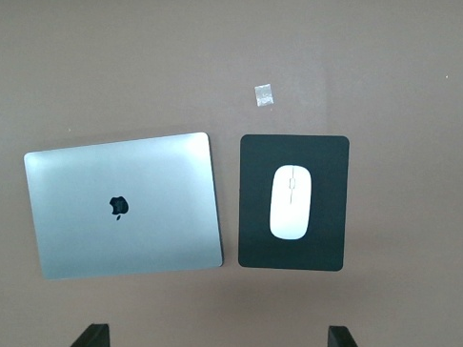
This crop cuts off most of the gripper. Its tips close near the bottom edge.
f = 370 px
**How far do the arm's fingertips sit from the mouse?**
About 16.2 inches

